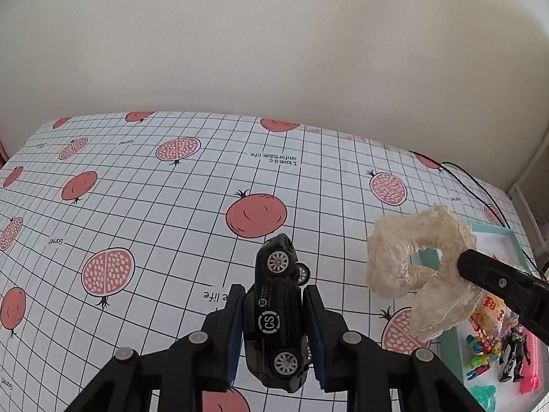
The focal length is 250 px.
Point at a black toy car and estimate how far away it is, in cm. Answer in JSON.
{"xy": [276, 345], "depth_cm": 9.1}
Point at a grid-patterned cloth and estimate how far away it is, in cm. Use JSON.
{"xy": [160, 209], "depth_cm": 27.5}
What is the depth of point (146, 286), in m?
0.218
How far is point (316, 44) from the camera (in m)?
0.342
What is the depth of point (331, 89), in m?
0.407
